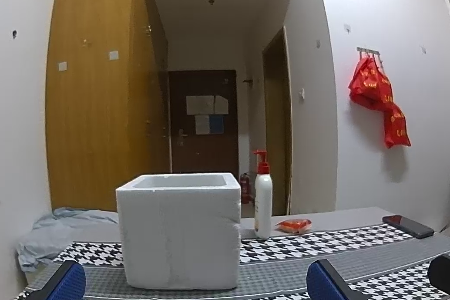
Q1. Seen from the camera, does reaching the white pump bottle seen at (264, 203) from its right put the hand between the dark phone seen at (408, 225) and the white pump bottle seen at (264, 203)?
1. no 2. yes
A1. 2.

Q2. Which direction should a lid resting on the dark phone seen at (408, 225) be shifted in the image to cover the small orange-red packet seen at (293, 225) instead, right or left?
1. left 2. right
A2. 1.

Q3. Would pulling the small orange-red packet seen at (293, 225) to the right bring it closer to the centre of the photo?
1. no 2. yes
A3. 1.

